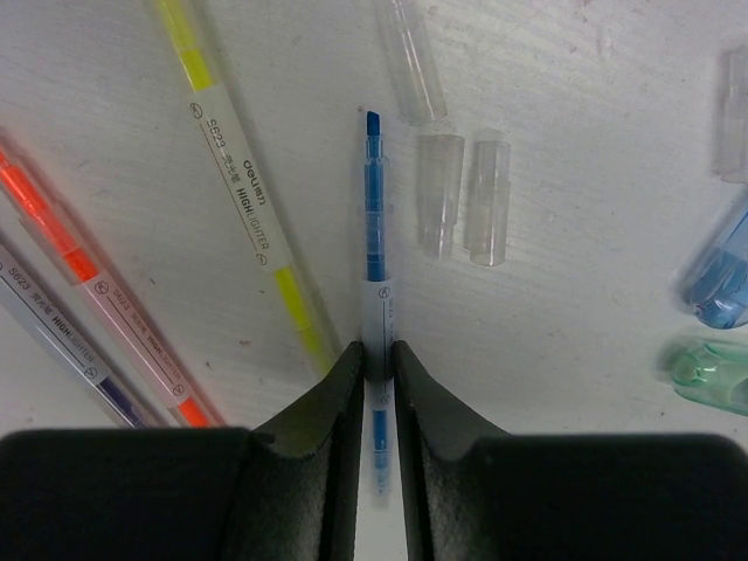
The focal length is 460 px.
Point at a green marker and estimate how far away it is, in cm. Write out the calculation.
Pixel: (707, 374)
Edges: (705, 405), (714, 340)
Apparent span = sqrt((714 - 705)**2 + (405 - 340)**2) = 66 px
Physical span ~ 2.2 cm
Depth = focal length * physical span / apparent span = 460 * 2.2 / 66 = 15.3 cm
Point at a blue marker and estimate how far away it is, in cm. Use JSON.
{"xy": [715, 282], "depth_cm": 13.8}
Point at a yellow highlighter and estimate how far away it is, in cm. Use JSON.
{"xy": [240, 188], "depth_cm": 12.0}
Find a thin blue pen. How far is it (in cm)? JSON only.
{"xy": [374, 228], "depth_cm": 12.7}
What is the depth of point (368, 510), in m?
0.188
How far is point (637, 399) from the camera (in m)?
0.168
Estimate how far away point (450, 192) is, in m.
0.127
